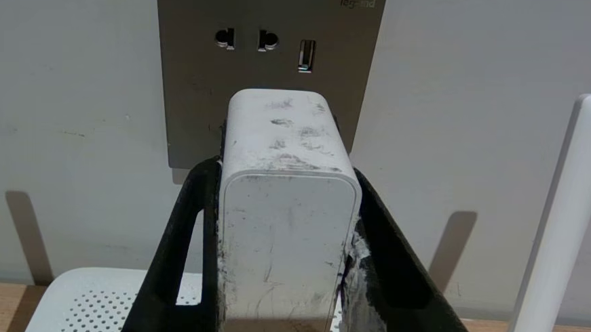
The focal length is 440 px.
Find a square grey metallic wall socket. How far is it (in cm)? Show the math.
Position in the image: (270, 65)
Endpoints: (161, 70), (370, 70)
Size in pixels = 370 - 161 = 209 px
Real size ≈ 8.3 cm
Distance = focal length · real size / size in pixels = 440 · 8.3 / 209 = 17.5 cm
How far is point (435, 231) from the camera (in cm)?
23.1
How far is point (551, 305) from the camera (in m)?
0.152
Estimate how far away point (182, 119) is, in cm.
19.0
